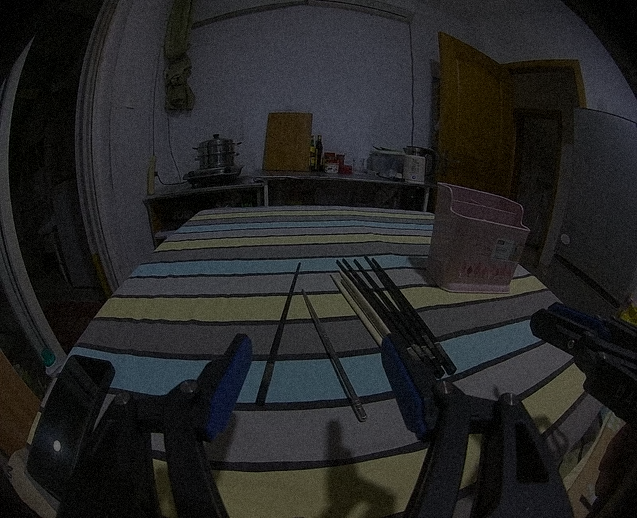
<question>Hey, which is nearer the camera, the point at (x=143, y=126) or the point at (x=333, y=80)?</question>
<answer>point at (x=143, y=126)</answer>
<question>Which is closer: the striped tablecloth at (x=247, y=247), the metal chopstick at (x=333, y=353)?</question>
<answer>metal chopstick</answer>
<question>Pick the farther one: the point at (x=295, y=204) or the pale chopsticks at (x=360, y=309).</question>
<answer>point at (x=295, y=204)</answer>
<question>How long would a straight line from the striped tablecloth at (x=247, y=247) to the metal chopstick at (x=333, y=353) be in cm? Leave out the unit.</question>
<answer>27.0</answer>
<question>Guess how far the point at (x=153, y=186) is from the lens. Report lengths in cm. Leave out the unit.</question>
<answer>115.0</answer>
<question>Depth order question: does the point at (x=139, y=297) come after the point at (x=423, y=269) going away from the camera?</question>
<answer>No.</answer>
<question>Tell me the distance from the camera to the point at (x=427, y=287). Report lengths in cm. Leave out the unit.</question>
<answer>31.4</answer>
